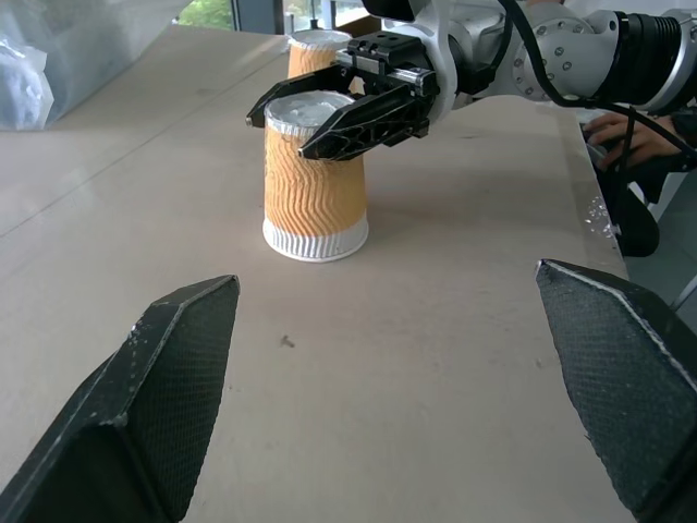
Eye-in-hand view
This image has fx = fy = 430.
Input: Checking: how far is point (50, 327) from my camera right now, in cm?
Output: 24.9 centimeters
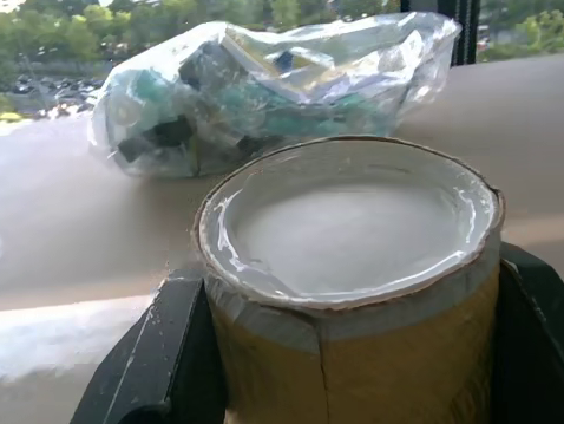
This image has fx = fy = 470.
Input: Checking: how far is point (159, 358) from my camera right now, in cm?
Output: 6.4 centimeters
